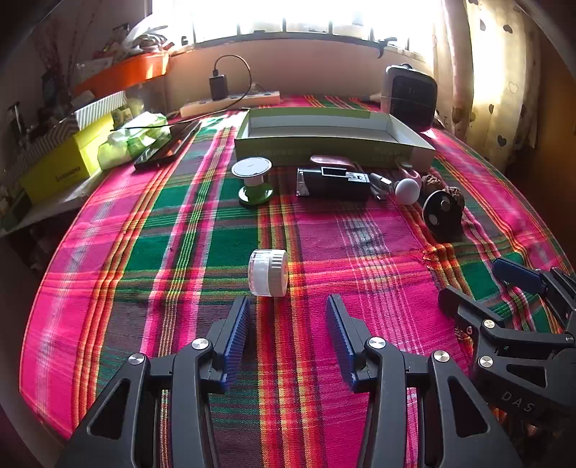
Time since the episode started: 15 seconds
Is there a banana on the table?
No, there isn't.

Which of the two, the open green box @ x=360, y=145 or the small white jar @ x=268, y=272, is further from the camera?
The open green box.

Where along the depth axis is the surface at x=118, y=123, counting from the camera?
Around 406 millimeters.

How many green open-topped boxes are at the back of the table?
One

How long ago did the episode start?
The episode started 15 seconds ago.

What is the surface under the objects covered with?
A colorful plaid tablecloth

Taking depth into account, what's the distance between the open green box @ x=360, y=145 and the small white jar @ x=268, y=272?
Around 179 millimeters.

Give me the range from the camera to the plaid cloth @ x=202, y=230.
Around 171 millimeters.

